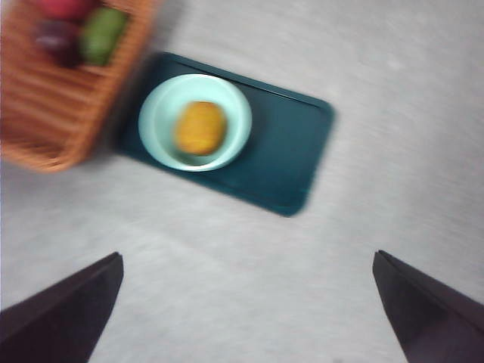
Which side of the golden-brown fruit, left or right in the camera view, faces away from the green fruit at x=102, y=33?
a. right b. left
a.
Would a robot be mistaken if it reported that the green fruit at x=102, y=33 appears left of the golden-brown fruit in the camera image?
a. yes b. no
b.
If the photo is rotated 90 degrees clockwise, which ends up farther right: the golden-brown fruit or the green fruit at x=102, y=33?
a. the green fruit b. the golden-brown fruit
a.
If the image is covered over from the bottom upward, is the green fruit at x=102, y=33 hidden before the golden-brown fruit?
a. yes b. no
b.
